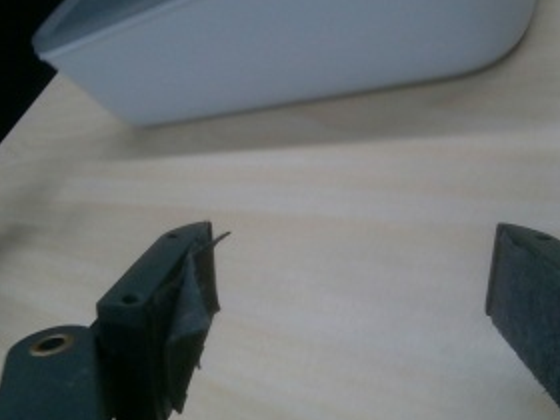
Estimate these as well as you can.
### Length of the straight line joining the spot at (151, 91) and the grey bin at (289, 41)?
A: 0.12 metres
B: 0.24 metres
A: 0.12 metres

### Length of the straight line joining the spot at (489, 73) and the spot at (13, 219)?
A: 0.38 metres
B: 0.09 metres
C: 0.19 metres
A: 0.38 metres

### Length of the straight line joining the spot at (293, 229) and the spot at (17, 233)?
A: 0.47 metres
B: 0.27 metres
B: 0.27 metres

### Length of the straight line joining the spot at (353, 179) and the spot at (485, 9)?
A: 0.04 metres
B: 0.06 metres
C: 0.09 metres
C: 0.09 metres

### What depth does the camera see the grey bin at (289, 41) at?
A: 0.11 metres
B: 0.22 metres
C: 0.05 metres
B: 0.22 metres

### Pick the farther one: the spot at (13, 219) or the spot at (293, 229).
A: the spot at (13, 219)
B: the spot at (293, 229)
A: the spot at (13, 219)

